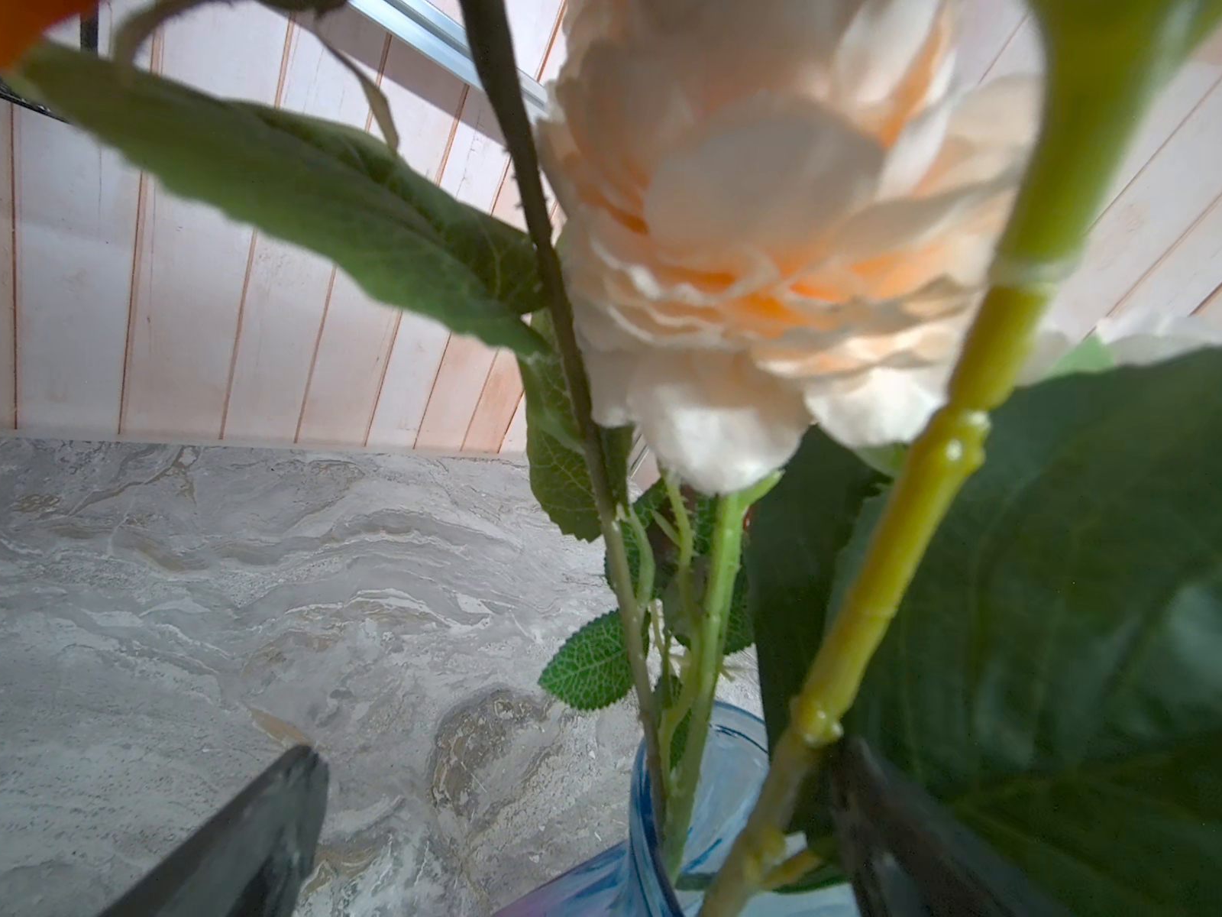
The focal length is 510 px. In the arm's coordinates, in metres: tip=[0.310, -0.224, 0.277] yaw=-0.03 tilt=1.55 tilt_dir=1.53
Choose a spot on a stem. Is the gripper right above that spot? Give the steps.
Stem: at (1110, 97)
Going straight down, the gripper lands at: (569, 770)
Error right in the picture ~ 0.000 m
Error up in the picture ~ -0.008 m (as if seen from straight overhead; perspective puts the point's pixel above the landing spot)
Picture right, in the arm's axes = (cos(yaw), sin(yaw)) = (cos(-0.03), sin(-0.03)) = (1.000, -0.030)
Picture up, in the arm's axes = (-sin(yaw), cos(yaw)) = (0.030, 1.000)
Move = error right * picture right + error up * picture up = 0.000 * (1.000, -0.030) + (-0.008) * (0.030, 1.000) = (0.000, -0.008) m
Target = tip + move = (0.310, -0.224) + (0.000, -0.008) = (0.310, -0.232) m
Distance to move = sqrt(0.000**2 + (-0.008)**2) = 0.008 m
Lined up (within 0.02 m)? 0.008 < 0.02, so yes
